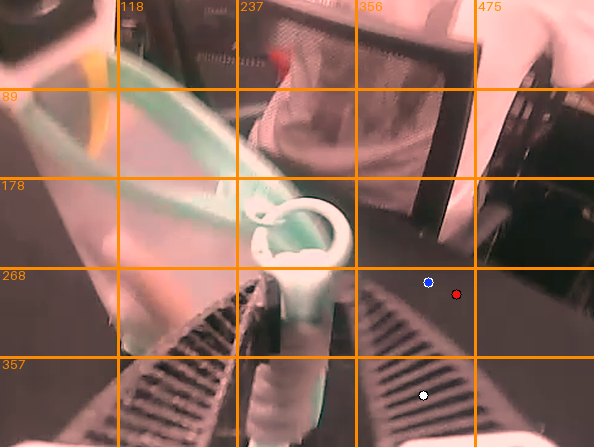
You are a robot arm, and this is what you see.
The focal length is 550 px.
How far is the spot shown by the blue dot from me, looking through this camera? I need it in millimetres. That's 430 mm.
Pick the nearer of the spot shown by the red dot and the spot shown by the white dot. Pretty sure it's the spot shown by the white dot.
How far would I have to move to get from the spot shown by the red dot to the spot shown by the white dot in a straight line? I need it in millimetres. Just about 350 mm.
